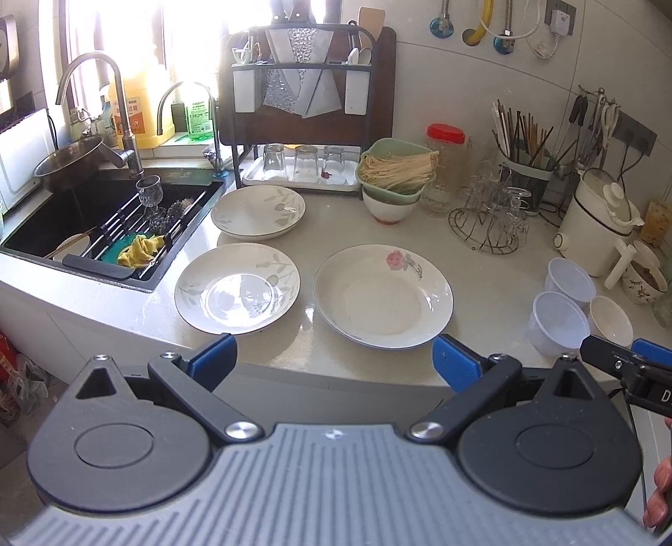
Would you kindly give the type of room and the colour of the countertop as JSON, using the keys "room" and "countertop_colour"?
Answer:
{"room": "kitchen", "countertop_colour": "white"}
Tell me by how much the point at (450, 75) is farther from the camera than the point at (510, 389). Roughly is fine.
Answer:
21 inches.
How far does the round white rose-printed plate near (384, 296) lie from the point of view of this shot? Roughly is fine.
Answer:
18 inches.
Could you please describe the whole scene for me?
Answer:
A robot with two dark grippers with blue pads faces a kitchen counter holding plates, bowls, glasses and a white electric pot. A dark sink with a curved metal faucet is on the left, beneath a bright window. Utensils stand in a holder on the right, and a dark rack with a row of upturned glasses stands near the back.
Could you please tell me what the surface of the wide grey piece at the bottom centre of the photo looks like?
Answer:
It is covered with parallel raised ridges.
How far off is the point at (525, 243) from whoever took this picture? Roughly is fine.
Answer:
24 inches.
